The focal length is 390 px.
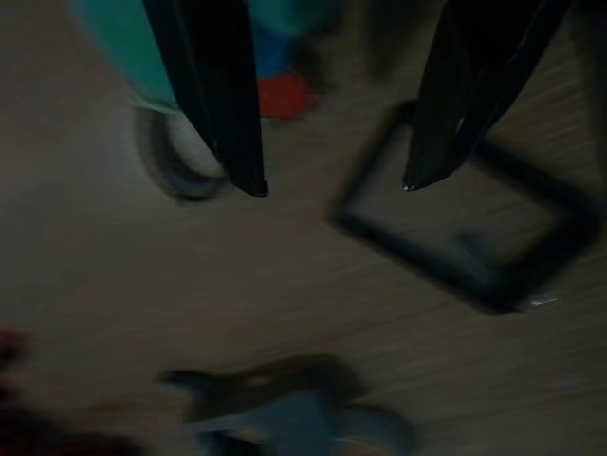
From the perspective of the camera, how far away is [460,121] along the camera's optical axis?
0.076 metres

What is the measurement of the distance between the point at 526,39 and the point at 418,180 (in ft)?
0.152

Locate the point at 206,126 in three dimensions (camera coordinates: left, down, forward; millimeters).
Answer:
(20, -20, 78)

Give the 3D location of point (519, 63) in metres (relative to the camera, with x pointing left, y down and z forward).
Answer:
(-0.037, -0.027, 0.066)

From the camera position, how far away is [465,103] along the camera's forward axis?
0.073 metres

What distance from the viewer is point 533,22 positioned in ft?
0.201

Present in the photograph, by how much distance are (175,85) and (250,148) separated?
0.064ft

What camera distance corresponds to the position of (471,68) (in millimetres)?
69

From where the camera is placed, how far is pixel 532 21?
61mm

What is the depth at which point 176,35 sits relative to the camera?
0.064 m

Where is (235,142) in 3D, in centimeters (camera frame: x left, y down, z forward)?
(1.4, -1.7, 8.1)

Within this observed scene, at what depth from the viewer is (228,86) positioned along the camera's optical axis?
0.071 metres

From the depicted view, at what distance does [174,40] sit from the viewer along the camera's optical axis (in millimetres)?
65

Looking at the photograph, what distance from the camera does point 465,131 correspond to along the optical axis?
3.08 inches
